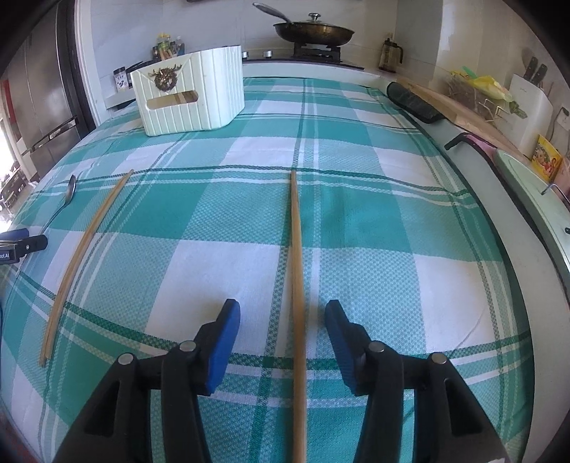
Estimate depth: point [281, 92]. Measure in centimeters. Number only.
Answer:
39.9
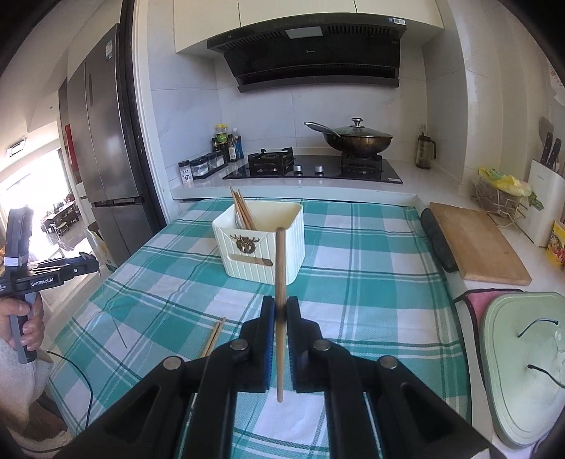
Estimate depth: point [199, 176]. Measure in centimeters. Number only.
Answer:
97.1
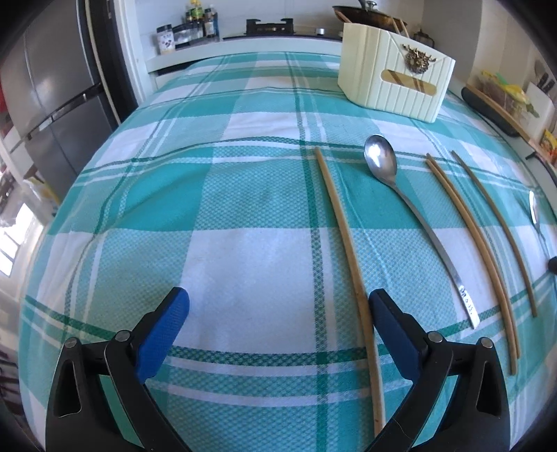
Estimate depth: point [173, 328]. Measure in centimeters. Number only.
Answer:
8.7
